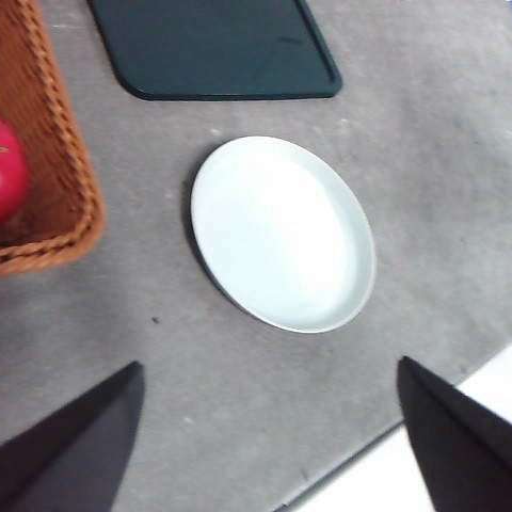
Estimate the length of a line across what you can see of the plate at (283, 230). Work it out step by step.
True size: about 19.1 cm
Edge pixels: (205, 158), (358, 312)
Size in the image = sqrt((358 - 205)^2 + (312 - 158)^2) = 217 px
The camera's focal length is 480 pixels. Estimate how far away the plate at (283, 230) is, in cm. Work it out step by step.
Distance = focal length * true size / size in the image = 480 * 19.1 / 217 = 42.2 cm
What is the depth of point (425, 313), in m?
0.501
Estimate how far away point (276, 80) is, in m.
0.513
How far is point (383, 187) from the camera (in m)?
0.545
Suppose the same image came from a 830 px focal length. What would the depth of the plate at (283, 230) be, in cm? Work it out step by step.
Distance = focal length * true size / size in the image = 830 * 19.1 / 217 = 73.1 cm
